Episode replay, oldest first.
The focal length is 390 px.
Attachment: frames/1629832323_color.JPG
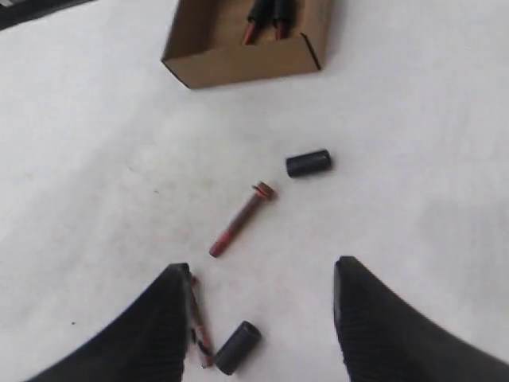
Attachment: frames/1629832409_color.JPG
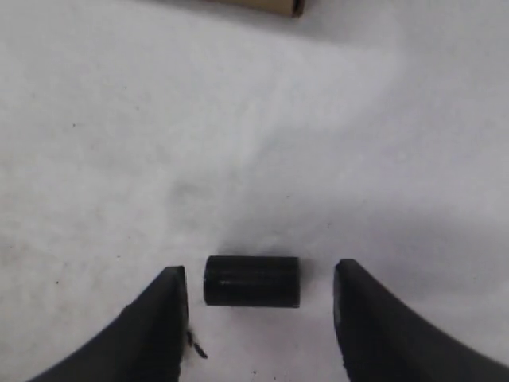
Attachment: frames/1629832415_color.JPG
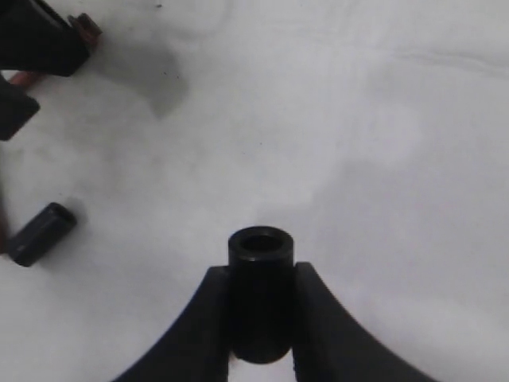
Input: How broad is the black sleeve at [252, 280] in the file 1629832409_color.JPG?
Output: about 1.7 centimeters
